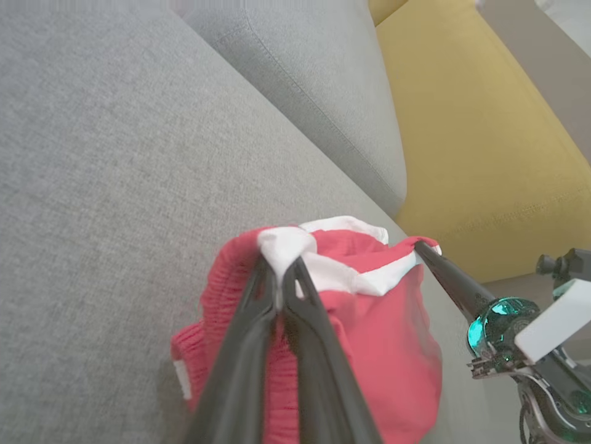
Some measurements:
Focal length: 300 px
the spot at pixel [413, 82] distance from viewpoint: 101.8 cm
the spot at pixel [209, 135] depth value: 20.6 cm
the spot at pixel [103, 367] range from camera: 10.9 cm
estimated depth of the spot at pixel [68, 130]: 13.3 cm
camera-to-spot at pixel [414, 363] distance: 25.5 cm
the spot at pixel [103, 367] → the spot at pixel [413, 82] length: 113.9 cm
camera range to the spot at pixel [162, 314]: 13.4 cm
